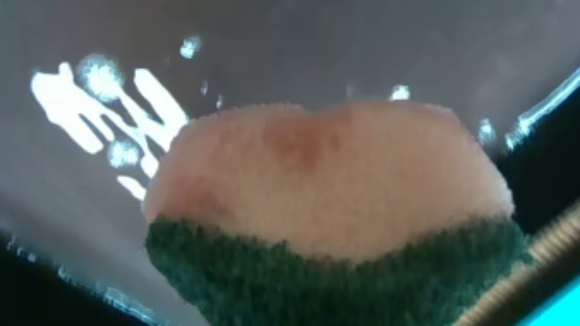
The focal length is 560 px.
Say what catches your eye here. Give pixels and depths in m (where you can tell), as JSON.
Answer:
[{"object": "sponge", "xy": [330, 229]}, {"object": "dark maroon-black tray", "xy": [289, 4], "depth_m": 0.175}]

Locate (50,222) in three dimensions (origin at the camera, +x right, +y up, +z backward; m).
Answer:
(-0.092, -0.022, -0.224)

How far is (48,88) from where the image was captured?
194mm

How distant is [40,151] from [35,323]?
6.5 cm

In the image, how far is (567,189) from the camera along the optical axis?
0.17 meters

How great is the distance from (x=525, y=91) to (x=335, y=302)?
14.8 cm

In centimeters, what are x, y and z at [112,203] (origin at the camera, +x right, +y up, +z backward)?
(-6.7, -1.5, -21.8)

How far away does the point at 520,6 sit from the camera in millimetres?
172

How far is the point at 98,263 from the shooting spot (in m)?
0.23

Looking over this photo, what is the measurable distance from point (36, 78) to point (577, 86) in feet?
0.61

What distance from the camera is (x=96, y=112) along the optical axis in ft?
0.65

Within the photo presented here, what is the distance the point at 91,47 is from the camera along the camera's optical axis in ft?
0.61

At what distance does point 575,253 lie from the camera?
230 millimetres

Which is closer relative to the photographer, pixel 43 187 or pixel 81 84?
pixel 81 84

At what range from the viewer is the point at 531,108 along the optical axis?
191mm

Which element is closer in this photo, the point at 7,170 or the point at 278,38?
the point at 278,38

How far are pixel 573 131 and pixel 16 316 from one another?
0.21 metres

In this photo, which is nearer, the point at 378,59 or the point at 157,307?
the point at 378,59
